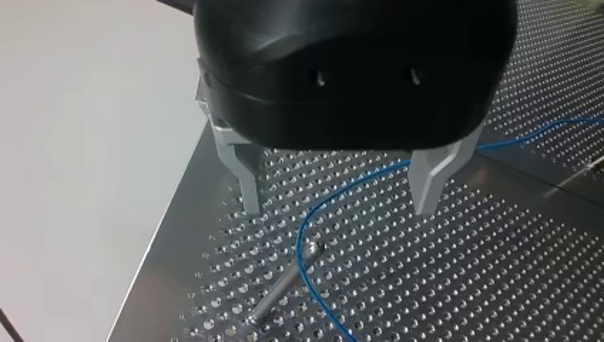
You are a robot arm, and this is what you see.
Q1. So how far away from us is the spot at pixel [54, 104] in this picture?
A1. 455 millimeters

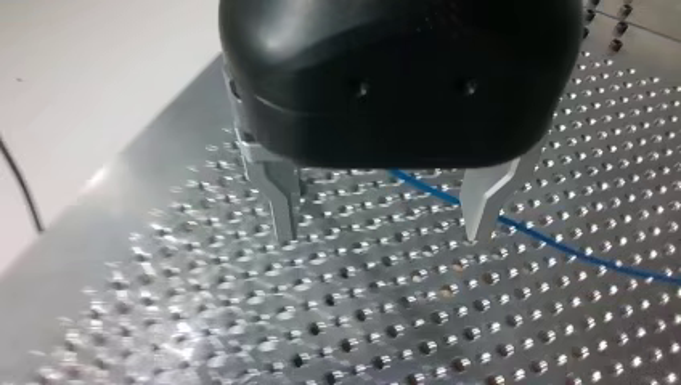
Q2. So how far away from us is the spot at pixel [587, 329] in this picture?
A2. 291 millimeters

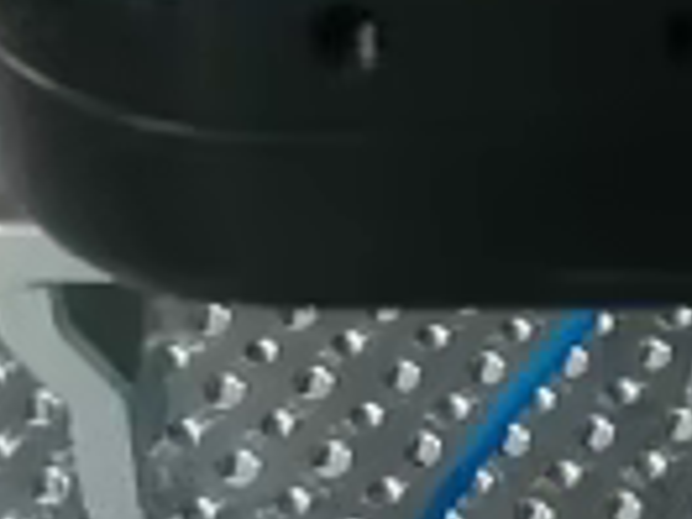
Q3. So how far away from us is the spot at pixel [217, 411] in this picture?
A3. 342 millimeters

